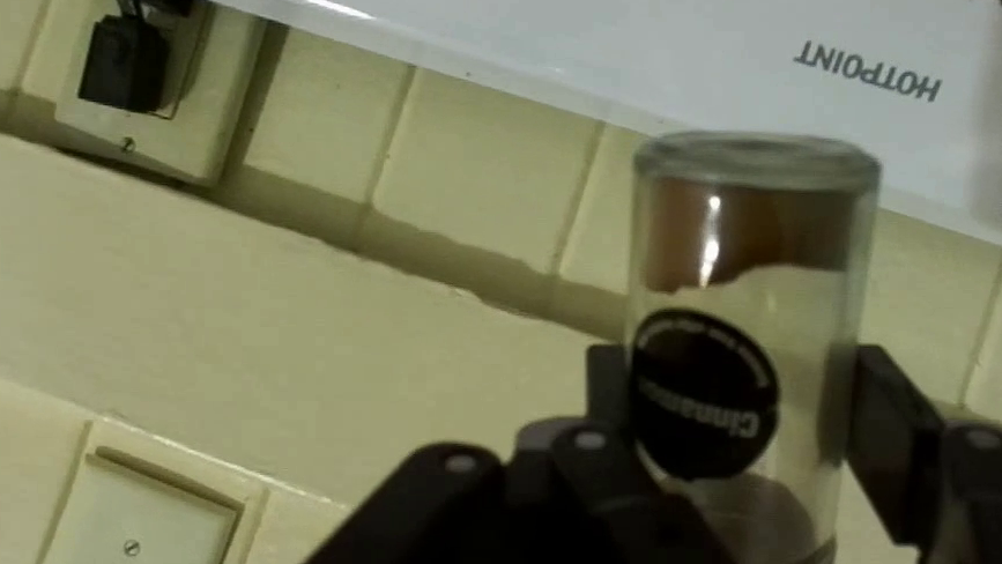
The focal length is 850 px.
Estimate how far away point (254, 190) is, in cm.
35.4
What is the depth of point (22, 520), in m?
0.355
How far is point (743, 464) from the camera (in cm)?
14.4
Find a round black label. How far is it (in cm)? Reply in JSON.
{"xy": [705, 387], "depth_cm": 14.2}
